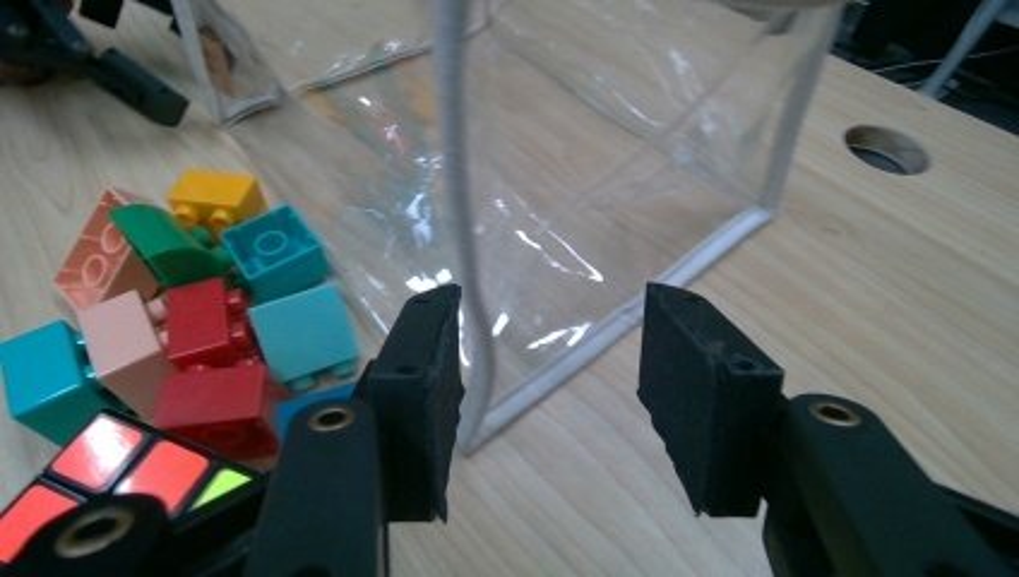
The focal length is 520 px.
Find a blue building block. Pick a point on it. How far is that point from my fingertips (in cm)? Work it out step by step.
Where the fingertips would meet: at (550, 329), depth ≈ 11.2 cm
Blue building block: at (275, 246), depth ≈ 20.8 cm
Ahead = object depth - fingertip depth = 20.8 - 11.2 = 9.6 cm
Right of the fingertips ≈ -10.2 cm
Down from the fingertips ≈ -2.6 cm
Distance = √(ahead² + right² + down²) = √(9.6² + (-10.2)² + (-2.6)²) = 14.2 cm
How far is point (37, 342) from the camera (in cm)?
17.0
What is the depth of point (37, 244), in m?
0.237
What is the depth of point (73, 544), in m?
0.053
